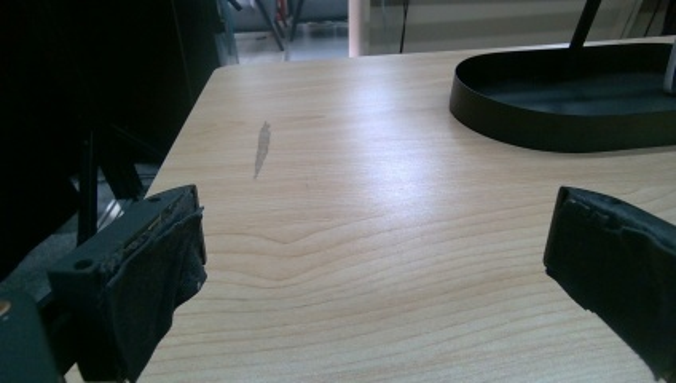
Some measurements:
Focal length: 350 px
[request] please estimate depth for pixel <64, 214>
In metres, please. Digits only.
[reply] 0.966
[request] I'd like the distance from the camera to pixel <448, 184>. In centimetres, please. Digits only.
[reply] 22.3
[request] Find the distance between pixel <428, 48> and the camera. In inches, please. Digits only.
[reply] 55.0
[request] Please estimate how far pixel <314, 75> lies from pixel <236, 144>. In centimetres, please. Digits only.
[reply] 17.6
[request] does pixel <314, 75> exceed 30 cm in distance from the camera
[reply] Yes
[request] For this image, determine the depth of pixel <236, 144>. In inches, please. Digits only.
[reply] 10.8
